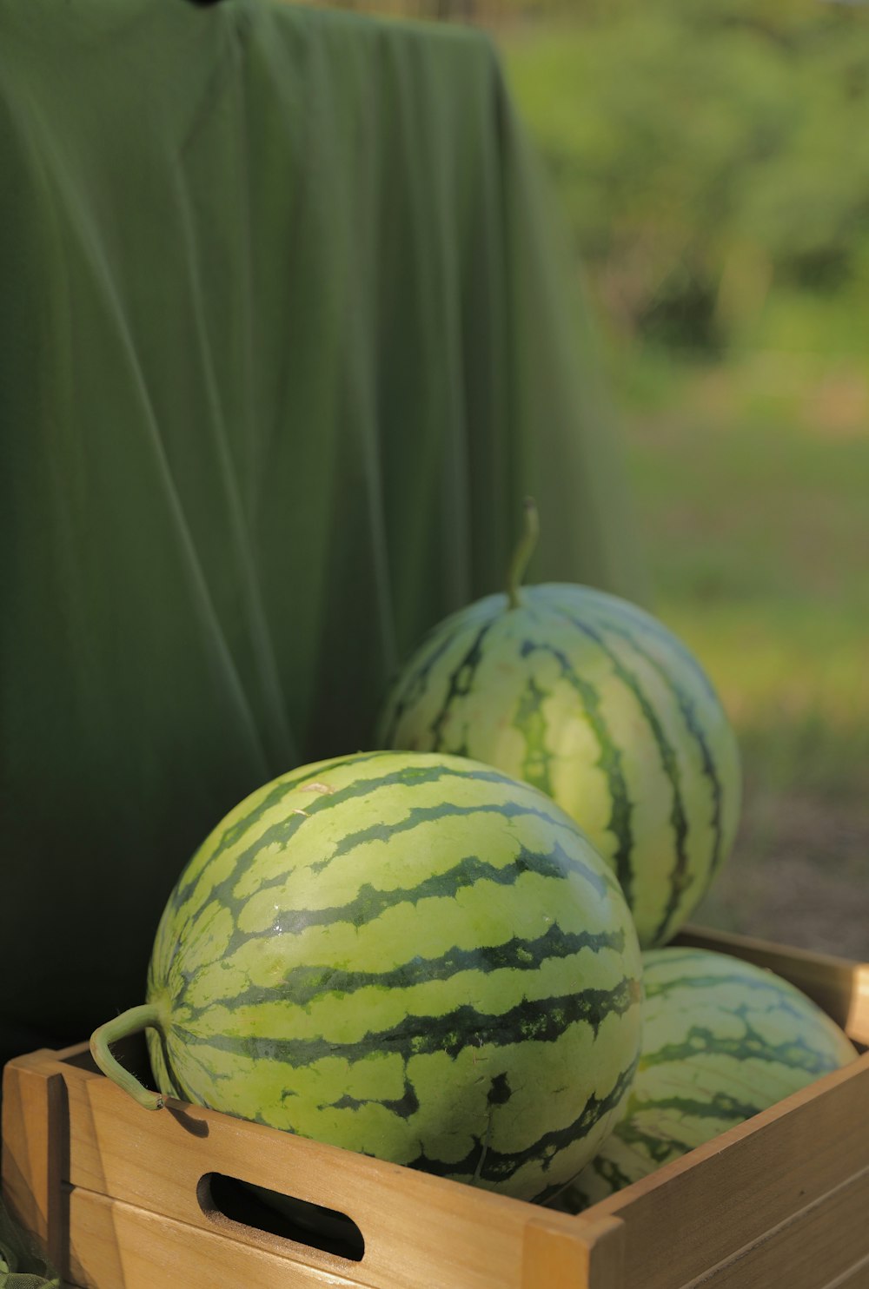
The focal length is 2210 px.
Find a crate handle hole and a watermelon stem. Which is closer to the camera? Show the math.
Crate handle hole: pixel (280, 1216), depth ~ 107.5 cm
Watermelon stem: pixel (522, 551), depth ~ 130.8 cm
Compare the depths: 107.5 < 130.8
Closer to the camera: crate handle hole
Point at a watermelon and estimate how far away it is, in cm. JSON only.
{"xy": [401, 972], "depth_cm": 100.7}
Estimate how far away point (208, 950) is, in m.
1.043
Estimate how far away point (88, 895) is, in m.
1.206
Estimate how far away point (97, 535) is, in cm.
119.0
